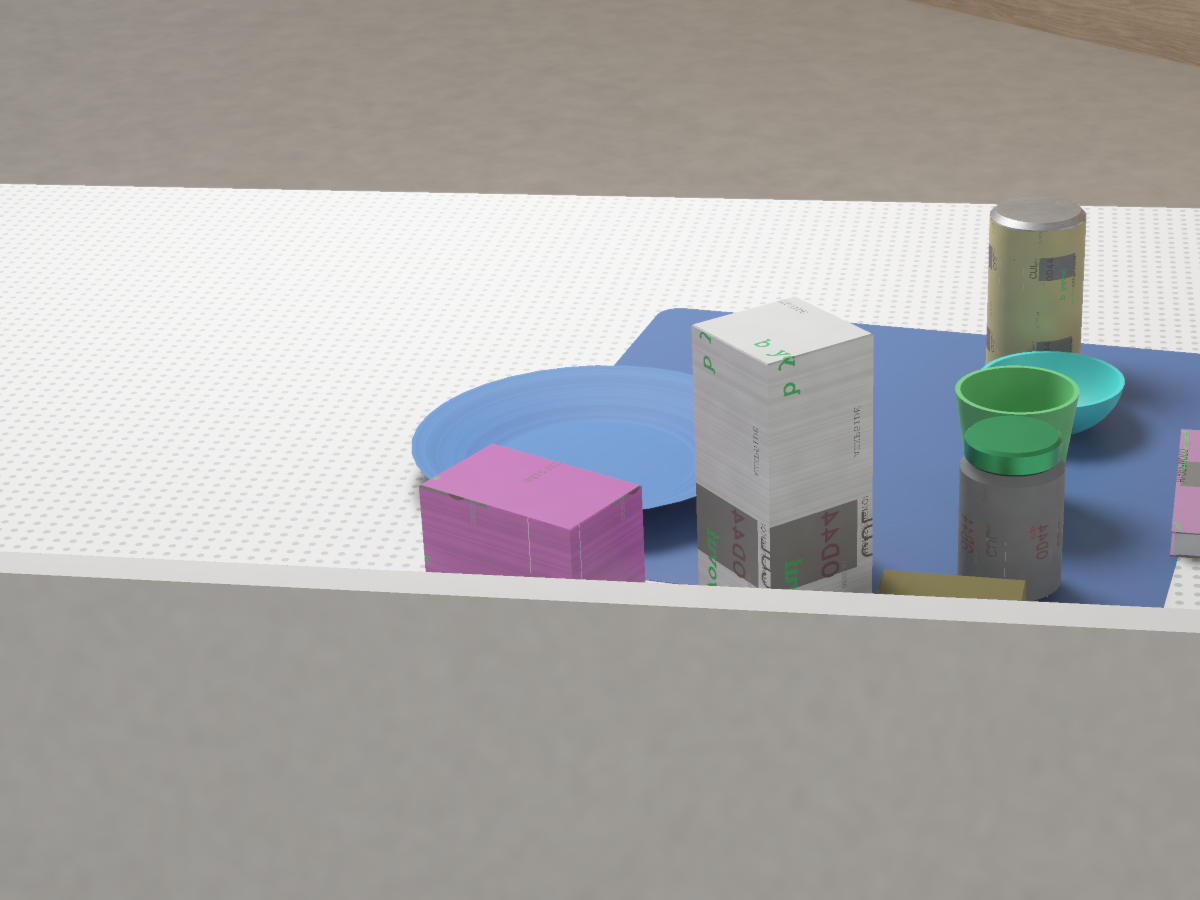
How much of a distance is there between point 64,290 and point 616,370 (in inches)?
20.34

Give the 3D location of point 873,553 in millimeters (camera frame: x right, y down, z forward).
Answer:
(167, 63, 1519)

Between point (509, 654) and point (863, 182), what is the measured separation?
11.690 feet

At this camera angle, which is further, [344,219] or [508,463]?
[344,219]

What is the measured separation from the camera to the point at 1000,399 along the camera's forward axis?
1.577m

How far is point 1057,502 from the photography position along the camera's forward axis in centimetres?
142.7

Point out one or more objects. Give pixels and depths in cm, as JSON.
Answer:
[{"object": "can", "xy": [1035, 276], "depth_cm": 169.8}]

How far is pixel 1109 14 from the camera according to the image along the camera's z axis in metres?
5.264

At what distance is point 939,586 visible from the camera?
1.383 metres

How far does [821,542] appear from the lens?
1382 mm

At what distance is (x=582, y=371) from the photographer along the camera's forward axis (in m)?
1.737

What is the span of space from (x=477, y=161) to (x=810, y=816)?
3.758 m

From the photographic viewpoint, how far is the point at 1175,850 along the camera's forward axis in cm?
105.3

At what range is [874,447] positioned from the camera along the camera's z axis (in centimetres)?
165.8

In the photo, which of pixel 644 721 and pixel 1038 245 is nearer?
pixel 644 721

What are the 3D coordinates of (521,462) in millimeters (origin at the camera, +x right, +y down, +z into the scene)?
(-47, 8, 1491)

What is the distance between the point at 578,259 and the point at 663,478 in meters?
0.432
